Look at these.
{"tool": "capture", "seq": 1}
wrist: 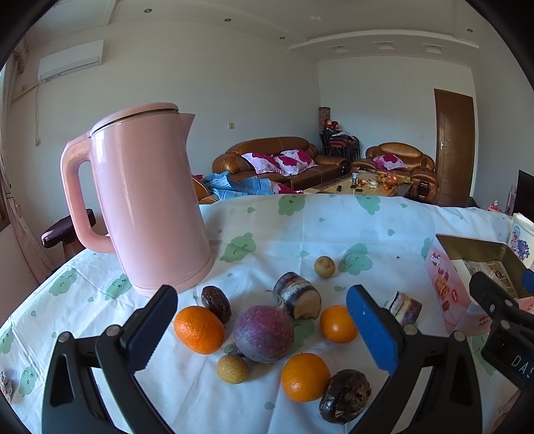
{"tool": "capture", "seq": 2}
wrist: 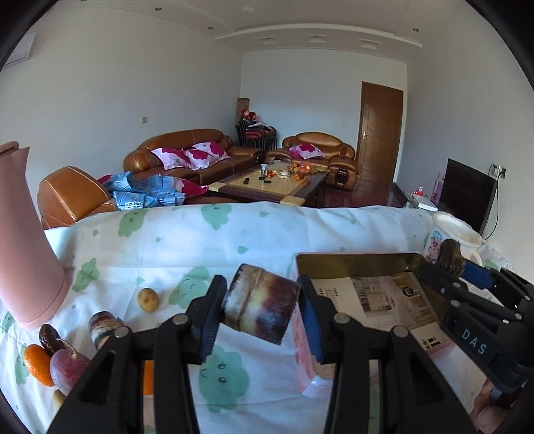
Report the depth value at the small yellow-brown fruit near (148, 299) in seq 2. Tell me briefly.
Looks like 19.2 cm.

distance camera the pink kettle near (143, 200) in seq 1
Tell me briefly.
Around 19.5 cm.

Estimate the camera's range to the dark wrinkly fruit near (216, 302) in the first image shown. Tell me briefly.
It's roughly 18.0 cm from the lens.

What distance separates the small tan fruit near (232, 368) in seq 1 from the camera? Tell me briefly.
The small tan fruit near (232, 368) in seq 1 sits about 13.0 cm away.

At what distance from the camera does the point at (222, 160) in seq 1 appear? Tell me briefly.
Looks like 248.7 cm.

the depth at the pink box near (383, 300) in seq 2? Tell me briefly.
That's 22.0 cm.

